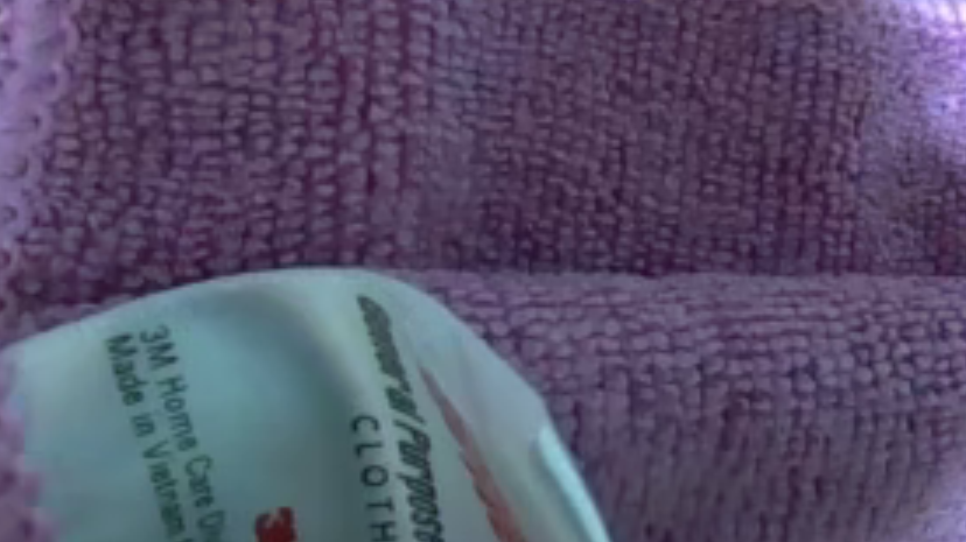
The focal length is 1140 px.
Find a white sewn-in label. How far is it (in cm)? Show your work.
Location: (285, 435)
Opposite edges: (28, 462), (584, 488)
Apparent size = √((584 − 28)² + (488 − 462)²) = 557 px
True size ≈ 3.6 cm
Distance = focal length × true size / apparent size = 1140 × 3.6 / 557 = 7.4 cm
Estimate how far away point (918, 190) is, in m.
0.110
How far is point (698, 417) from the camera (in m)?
0.089
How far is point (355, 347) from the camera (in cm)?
7.7
